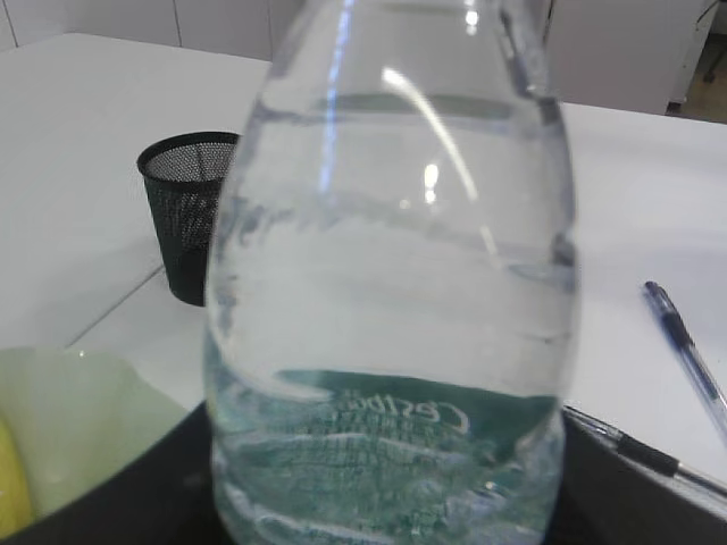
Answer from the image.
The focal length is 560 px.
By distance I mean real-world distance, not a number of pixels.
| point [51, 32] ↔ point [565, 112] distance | 90.8 cm |
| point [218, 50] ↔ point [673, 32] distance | 132.5 cm |
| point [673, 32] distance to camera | 168.1 cm |
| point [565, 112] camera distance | 75.3 cm |
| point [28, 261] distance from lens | 46.9 cm |
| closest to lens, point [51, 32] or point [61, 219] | point [61, 219] |
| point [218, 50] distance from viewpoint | 148.8 cm |
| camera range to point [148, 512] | 6.7 cm |
